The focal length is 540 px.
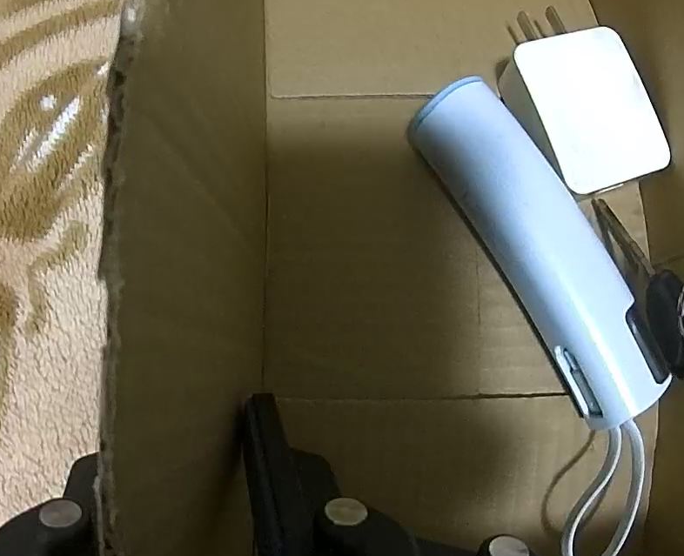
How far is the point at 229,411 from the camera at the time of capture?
0.12m

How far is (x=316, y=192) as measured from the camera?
0.17m

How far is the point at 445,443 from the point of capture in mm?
159

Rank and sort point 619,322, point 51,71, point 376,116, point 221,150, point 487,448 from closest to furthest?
point 221,150 → point 619,322 → point 487,448 → point 376,116 → point 51,71

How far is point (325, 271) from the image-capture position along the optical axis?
170mm

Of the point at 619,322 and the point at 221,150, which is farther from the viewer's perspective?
the point at 619,322

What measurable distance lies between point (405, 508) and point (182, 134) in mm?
127

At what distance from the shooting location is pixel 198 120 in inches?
3.82

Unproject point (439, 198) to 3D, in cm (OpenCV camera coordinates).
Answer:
(3.3, -2.5, 17.4)

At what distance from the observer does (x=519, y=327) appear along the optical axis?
166 mm

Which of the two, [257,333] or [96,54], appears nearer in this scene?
[257,333]

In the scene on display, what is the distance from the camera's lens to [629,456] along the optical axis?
0.16 metres

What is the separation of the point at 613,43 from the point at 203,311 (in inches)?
6.33

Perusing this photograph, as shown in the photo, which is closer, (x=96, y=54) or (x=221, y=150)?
(x=221, y=150)

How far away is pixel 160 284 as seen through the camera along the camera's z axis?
0.256 feet

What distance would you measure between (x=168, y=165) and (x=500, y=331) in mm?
120

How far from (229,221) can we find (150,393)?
0.06m

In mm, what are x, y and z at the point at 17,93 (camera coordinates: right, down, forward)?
(-148, -89, 208)

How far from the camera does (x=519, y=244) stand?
148mm

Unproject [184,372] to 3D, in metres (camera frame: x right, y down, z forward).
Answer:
(-0.027, 0.017, 0.090)

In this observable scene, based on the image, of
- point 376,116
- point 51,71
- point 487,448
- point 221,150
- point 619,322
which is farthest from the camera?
point 51,71

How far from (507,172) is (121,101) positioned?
0.11m

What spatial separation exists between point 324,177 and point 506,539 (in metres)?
0.13
